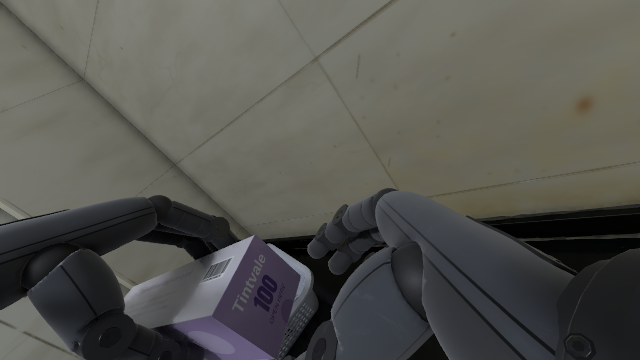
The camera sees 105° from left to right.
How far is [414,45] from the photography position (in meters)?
0.299

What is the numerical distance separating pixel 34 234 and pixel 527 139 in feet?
1.507

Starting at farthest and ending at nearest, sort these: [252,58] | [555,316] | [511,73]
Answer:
[252,58] → [511,73] → [555,316]

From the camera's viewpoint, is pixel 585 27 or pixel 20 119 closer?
pixel 585 27

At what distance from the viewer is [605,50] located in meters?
0.238

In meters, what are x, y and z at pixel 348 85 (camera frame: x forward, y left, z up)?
(0.366, -0.042, 0.140)

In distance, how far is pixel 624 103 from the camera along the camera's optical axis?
258mm

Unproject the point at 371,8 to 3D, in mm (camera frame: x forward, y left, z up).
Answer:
(291, -61, 202)

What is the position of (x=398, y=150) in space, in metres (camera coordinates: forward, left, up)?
(0.407, -0.130, 0.049)

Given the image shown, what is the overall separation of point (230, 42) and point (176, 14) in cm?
10.3

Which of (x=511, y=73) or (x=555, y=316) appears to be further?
(x=511, y=73)

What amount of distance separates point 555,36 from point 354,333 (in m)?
0.338

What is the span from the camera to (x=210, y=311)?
0.443 ft

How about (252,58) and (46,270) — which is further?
(252,58)

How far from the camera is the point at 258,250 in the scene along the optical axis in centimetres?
17.3

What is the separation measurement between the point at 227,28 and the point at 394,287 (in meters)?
0.440

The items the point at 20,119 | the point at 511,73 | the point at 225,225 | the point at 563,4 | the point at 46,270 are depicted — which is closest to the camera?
the point at 46,270

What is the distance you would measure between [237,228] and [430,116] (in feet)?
2.406

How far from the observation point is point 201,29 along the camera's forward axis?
40.3 centimetres

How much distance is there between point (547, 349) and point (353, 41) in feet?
1.148

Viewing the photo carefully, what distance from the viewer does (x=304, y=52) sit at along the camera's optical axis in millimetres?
359

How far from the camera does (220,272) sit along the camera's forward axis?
6.46 inches

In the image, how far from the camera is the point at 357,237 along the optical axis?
0.190 m
